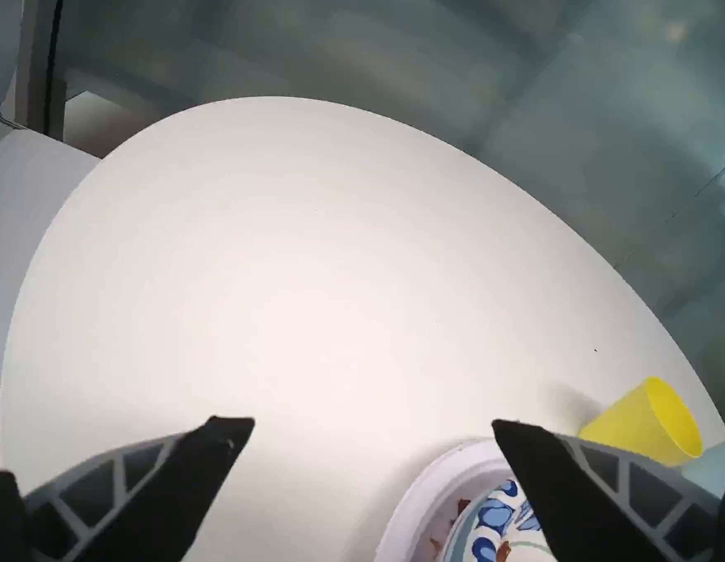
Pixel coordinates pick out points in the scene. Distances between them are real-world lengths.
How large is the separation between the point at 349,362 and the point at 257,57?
718 millimetres

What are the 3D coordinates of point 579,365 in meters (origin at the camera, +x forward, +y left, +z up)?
(0.420, -0.241, -0.091)

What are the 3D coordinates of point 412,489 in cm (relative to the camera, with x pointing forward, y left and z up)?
(20.5, -2.7, -11.2)

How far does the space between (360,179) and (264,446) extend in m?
0.329

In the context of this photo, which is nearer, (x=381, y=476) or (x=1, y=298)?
(x=381, y=476)

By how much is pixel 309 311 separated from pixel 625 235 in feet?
2.904

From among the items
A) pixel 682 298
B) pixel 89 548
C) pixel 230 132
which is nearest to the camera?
pixel 89 548

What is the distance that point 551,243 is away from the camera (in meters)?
0.634

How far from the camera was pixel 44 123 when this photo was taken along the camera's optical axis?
2.773ft

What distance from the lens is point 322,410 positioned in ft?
0.784

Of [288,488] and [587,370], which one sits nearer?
[288,488]

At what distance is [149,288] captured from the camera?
240mm

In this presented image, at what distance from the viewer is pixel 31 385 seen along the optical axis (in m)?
0.171

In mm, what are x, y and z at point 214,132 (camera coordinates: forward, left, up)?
(385, 141, 143)

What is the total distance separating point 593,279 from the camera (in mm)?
627

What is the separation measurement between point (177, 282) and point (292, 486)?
0.474 ft

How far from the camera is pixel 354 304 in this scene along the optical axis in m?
0.316

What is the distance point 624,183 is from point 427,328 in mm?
727

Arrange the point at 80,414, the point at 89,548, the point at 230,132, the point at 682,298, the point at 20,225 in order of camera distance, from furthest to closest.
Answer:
the point at 682,298
the point at 20,225
the point at 230,132
the point at 80,414
the point at 89,548

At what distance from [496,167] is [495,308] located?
522 mm

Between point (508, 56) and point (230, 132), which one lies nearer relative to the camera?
point (230, 132)

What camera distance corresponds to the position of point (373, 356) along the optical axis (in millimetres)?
289

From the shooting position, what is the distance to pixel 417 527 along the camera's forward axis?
19.3 centimetres
